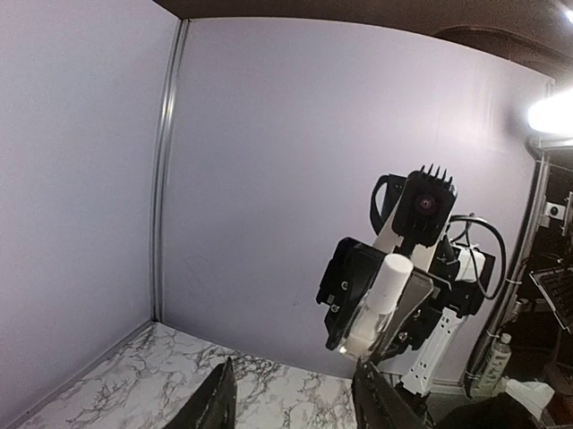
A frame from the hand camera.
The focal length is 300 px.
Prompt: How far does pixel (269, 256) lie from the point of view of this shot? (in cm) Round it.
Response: 80 centimetres

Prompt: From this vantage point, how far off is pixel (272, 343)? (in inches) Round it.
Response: 33 inches

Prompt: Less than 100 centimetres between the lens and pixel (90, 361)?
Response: yes

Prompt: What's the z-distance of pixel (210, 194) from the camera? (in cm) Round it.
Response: 81 centimetres

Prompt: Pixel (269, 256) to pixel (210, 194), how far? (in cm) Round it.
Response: 23 centimetres

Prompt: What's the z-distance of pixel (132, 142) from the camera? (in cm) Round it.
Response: 70 centimetres

